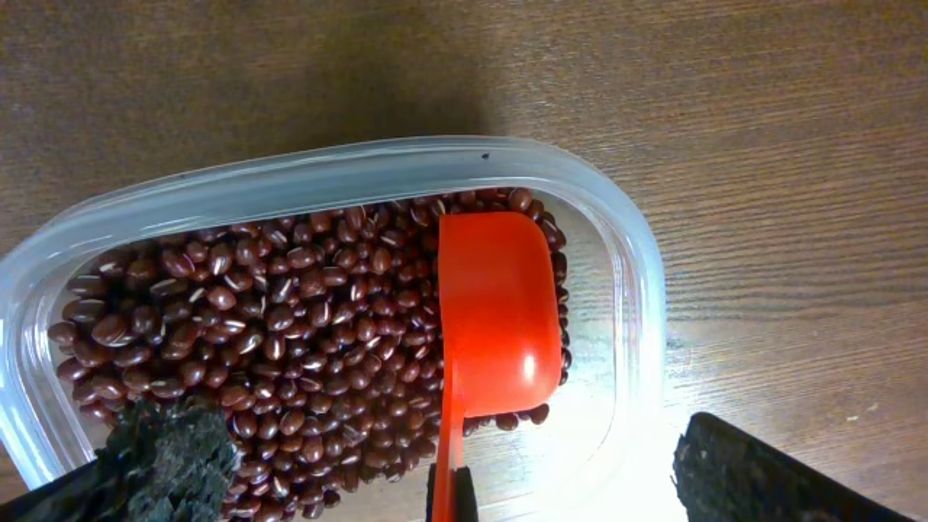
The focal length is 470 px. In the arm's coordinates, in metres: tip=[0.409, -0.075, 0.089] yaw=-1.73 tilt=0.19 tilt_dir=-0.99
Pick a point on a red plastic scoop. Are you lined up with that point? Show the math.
Red plastic scoop: pixel (500, 328)
Going straight down, the gripper lands at: (436, 324)
Offset right in the picture ≈ 0.015 m
Offset up in the picture ≈ 0.008 m
Picture right, in the arm's axes = (cos(yaw), sin(yaw)) = (cos(-1.73), sin(-1.73)) = (-0.159, -0.987)
Picture up, in the arm's axes = (-sin(yaw), cos(yaw)) = (0.987, -0.159)
Move = offset right × picture right + offset up × picture up = 0.015 × (-0.159, -0.987) + 0.008 × (0.987, -0.159) = (0.006, -0.016) m
Goal = tip + move = (0.409, -0.075) + (0.006, -0.016) = (0.415, -0.091) m
Distance to move = √(0.006² + (-0.016)²) = 0.017 m
Lined up (within 0.02 m)? 0.017 < 0.02, so yes
